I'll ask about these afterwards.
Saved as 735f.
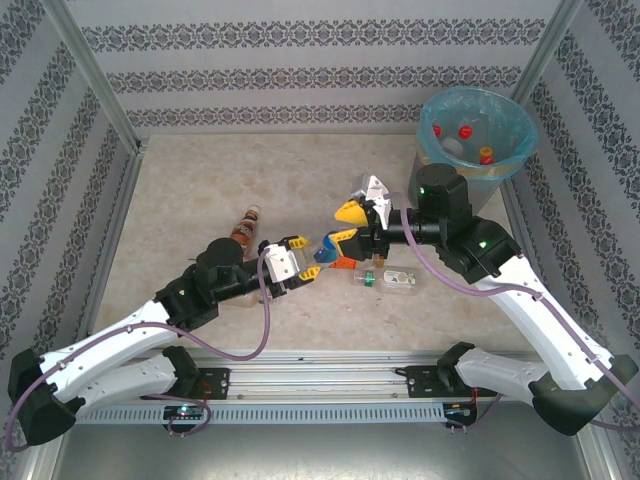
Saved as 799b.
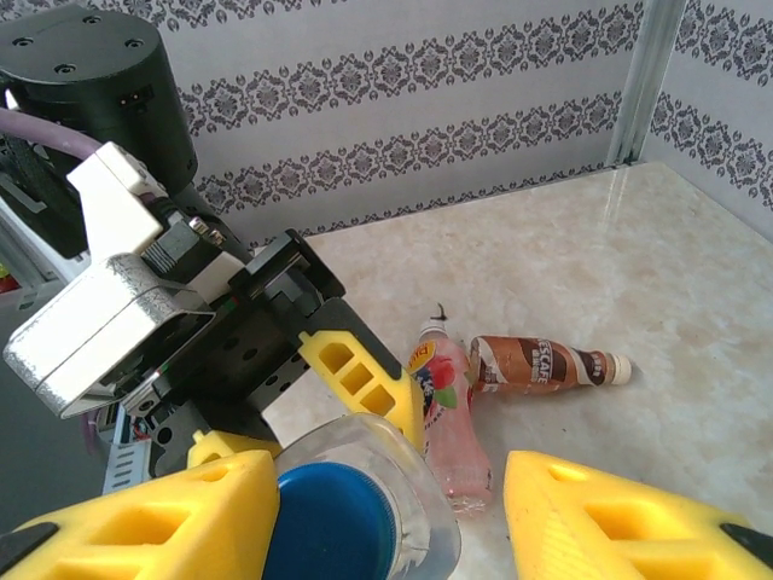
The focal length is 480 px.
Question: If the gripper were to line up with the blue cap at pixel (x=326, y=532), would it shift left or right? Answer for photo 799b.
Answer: Left.

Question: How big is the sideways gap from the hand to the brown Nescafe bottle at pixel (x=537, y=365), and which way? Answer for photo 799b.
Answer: Right: 15.3cm.

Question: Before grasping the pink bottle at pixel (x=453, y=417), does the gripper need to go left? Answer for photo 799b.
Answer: No.

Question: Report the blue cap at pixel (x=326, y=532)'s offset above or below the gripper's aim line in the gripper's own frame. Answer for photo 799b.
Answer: Down: 1.5cm.

